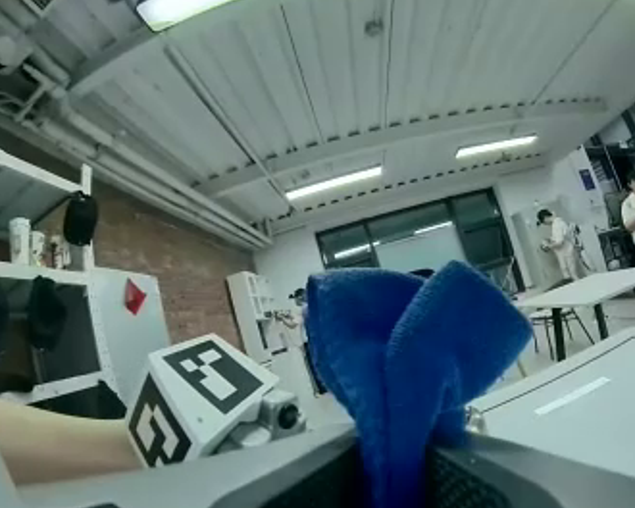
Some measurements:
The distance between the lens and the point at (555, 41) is 178.2cm.
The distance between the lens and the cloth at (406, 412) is 8.1cm.
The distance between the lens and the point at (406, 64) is 219.5cm.
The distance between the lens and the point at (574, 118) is 280.6cm.
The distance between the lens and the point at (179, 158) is 283.3cm.
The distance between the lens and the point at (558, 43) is 179.5cm.
